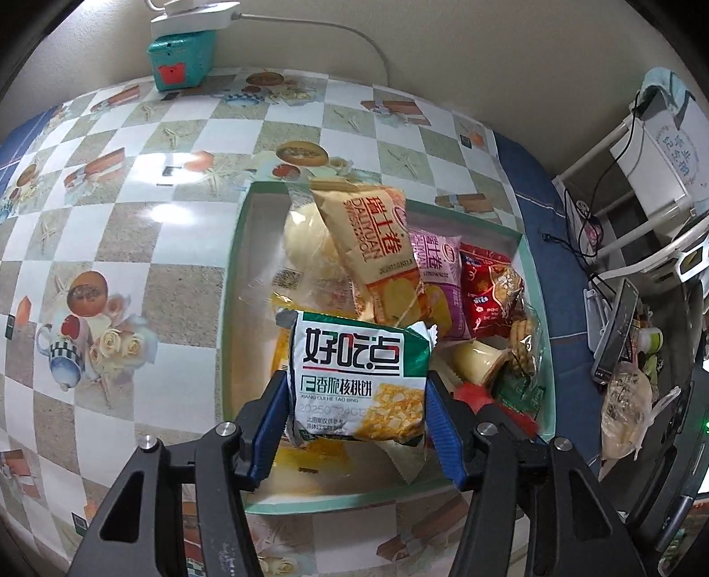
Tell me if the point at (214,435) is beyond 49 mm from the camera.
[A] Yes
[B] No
[A] Yes

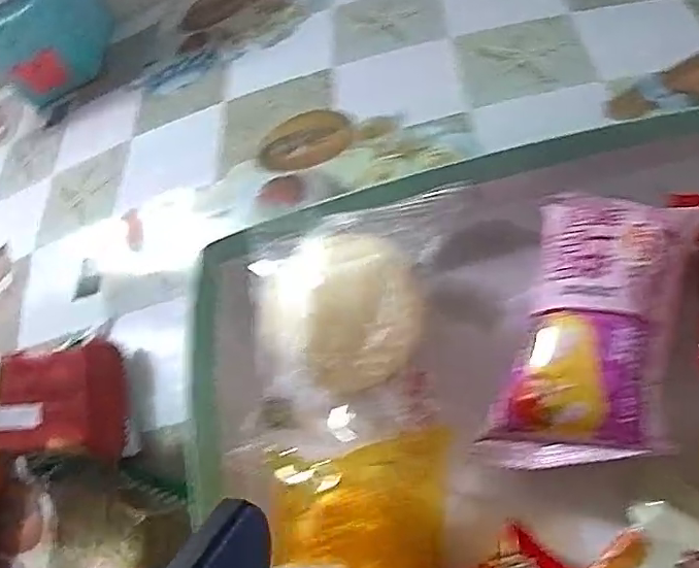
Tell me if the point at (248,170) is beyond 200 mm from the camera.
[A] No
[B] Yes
[B] Yes

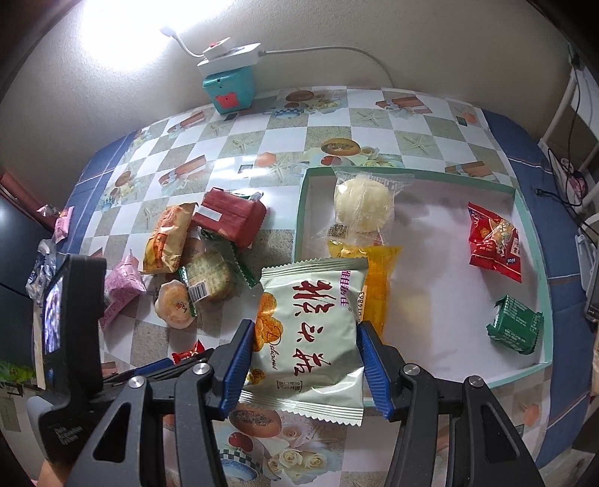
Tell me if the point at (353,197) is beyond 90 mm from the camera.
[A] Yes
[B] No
[A] Yes

